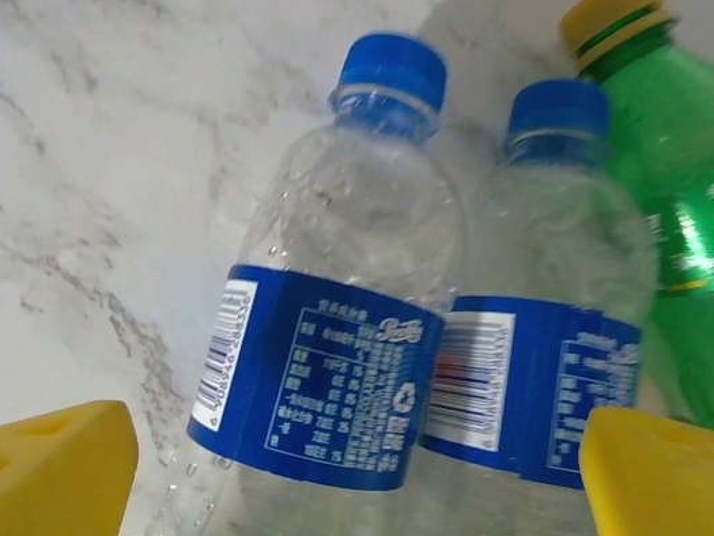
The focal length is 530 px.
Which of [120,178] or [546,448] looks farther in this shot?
[120,178]

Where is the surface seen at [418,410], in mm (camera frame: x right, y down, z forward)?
(14, 33, 125)

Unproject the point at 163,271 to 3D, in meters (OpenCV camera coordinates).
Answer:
(-0.057, 0.001, 0.157)

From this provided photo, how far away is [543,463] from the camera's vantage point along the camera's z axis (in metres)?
0.123

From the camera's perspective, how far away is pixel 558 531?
124 millimetres

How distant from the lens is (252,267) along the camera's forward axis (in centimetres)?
12.2

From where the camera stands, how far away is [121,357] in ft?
0.502

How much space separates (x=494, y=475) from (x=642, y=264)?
69 millimetres

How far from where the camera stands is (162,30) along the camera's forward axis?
0.518 feet

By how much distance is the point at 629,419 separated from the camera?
0.084 m

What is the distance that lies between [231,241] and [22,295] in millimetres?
59

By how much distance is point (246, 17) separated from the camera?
0.540 feet

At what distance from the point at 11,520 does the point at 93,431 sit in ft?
0.061

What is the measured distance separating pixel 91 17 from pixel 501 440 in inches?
6.34

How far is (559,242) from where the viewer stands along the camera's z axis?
13.5 cm

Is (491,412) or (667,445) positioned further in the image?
(491,412)

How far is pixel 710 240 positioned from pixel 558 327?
0.190ft

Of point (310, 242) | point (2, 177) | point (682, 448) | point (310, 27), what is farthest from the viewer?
point (310, 27)

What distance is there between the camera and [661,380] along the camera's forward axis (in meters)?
0.170

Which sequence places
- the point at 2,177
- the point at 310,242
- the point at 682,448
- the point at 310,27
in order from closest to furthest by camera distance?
the point at 682,448, the point at 310,242, the point at 2,177, the point at 310,27

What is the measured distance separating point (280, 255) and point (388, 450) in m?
0.049

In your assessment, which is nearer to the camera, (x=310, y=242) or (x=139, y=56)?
(x=310, y=242)

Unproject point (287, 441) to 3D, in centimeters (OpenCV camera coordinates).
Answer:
(-1.4, 3.6, 10.9)
